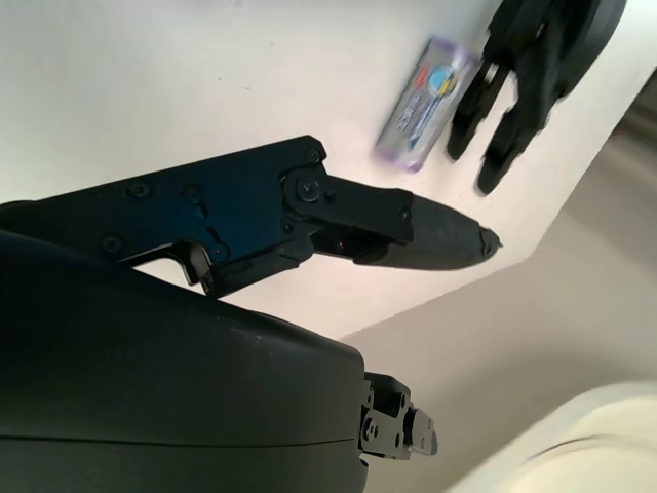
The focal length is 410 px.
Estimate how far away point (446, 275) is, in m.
0.702
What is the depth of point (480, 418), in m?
0.670
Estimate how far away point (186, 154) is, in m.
0.315
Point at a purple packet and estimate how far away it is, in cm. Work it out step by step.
Pixel: (427, 102)
Endpoints: (396, 165), (458, 44)
Apparent span = sqrt((458 - 396)^2 + (165 - 44)^2) = 136 px
Actual span ≈ 11.4 cm
Depth = focal length * actual span / apparent span = 410 * 11.4 / 136 = 34.4 cm
